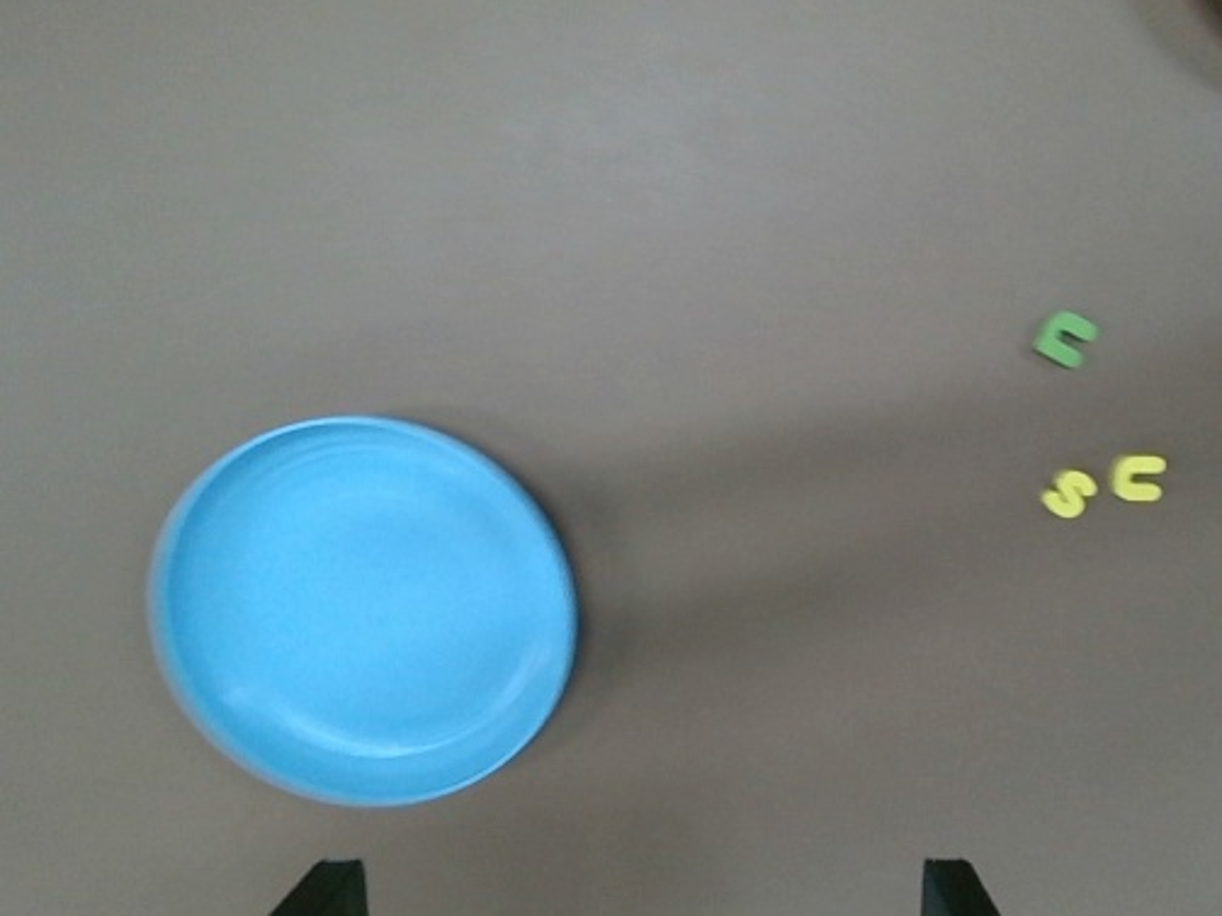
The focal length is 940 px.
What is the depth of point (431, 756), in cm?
48.5
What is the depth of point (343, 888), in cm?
14.0
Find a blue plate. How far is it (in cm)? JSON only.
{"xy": [363, 591], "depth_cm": 47.0}
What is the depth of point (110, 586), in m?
0.469
